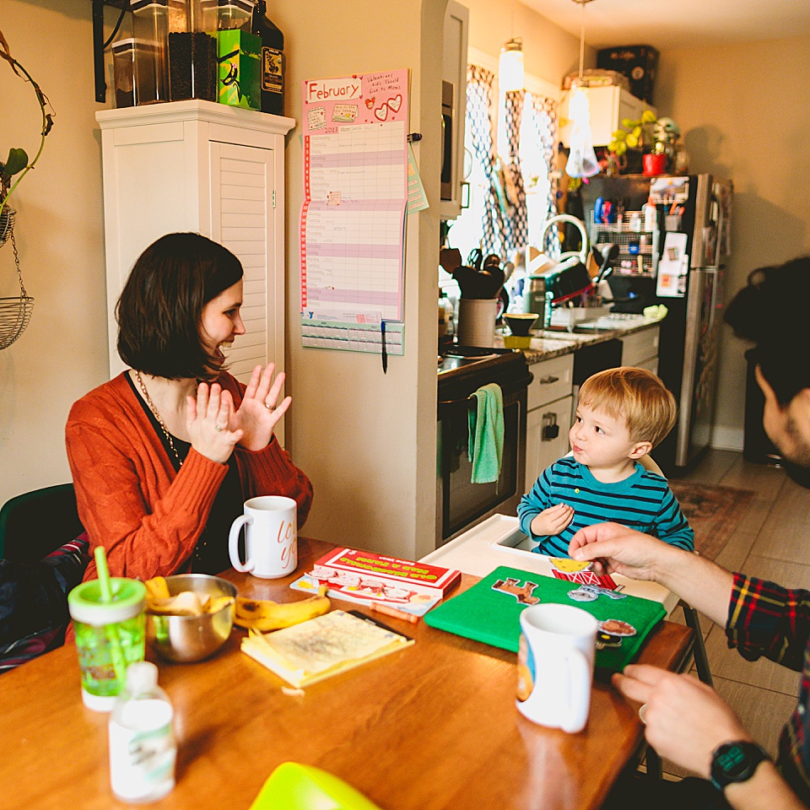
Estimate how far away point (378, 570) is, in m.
1.40
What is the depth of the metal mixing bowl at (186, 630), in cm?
108.3
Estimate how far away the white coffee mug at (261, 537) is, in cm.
136.5
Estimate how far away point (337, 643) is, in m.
1.13
